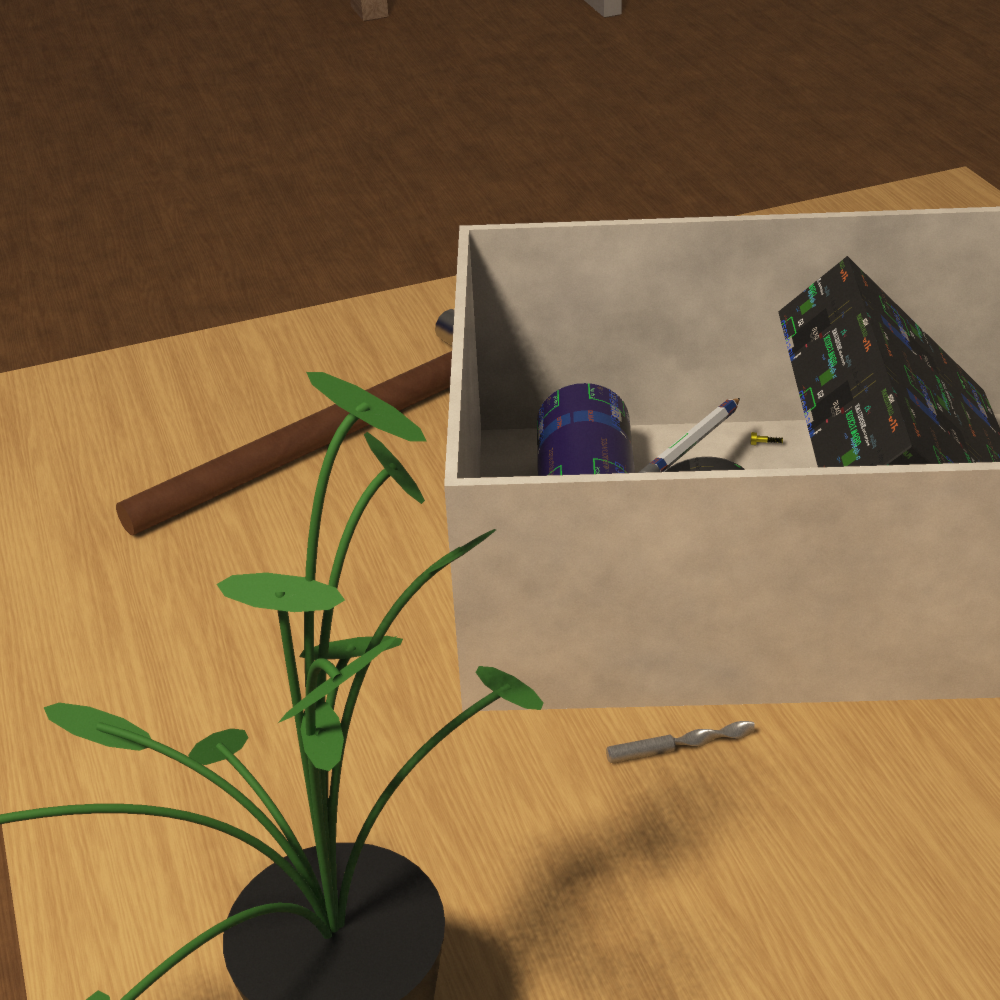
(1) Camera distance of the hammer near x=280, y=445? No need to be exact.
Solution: 116 cm
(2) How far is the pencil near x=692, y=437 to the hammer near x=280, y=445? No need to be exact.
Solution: 30 cm
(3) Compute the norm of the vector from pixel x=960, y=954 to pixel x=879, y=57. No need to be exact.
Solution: 303 cm
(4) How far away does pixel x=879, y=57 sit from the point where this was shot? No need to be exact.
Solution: 353 cm
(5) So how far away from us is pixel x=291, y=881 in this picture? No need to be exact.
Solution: 76 cm
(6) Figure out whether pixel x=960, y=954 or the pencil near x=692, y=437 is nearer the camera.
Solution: pixel x=960, y=954
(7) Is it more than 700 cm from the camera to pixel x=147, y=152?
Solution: no
